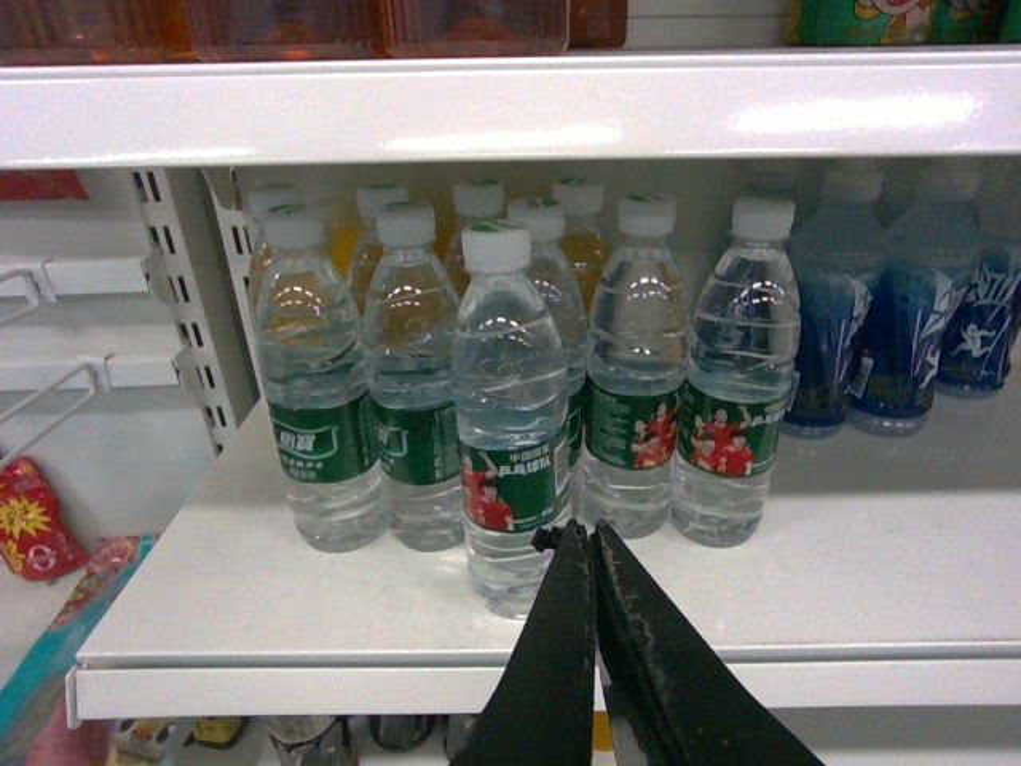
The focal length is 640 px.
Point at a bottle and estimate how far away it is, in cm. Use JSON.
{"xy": [736, 391], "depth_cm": 37.1}
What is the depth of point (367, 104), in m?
0.210
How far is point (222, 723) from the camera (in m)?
0.640
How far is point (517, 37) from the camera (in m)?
0.247
